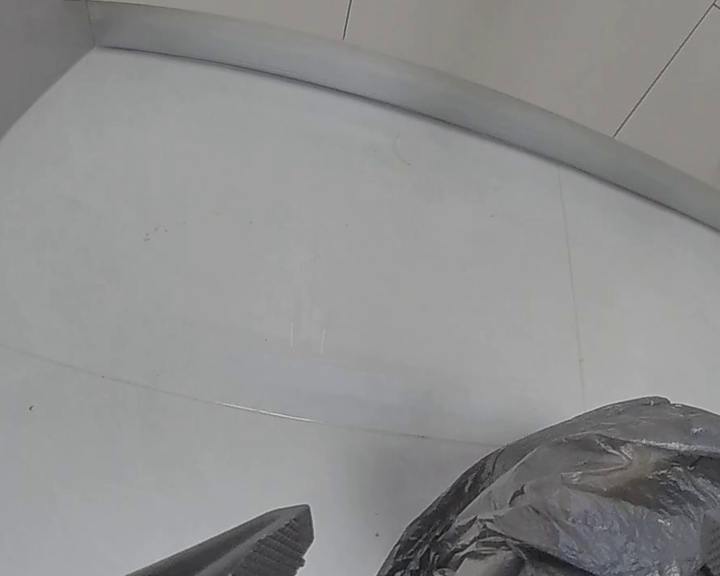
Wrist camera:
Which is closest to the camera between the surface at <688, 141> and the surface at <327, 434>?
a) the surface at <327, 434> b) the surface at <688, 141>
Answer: a
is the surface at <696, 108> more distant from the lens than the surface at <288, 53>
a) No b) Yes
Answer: a
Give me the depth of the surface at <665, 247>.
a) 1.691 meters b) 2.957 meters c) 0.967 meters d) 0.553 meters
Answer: d
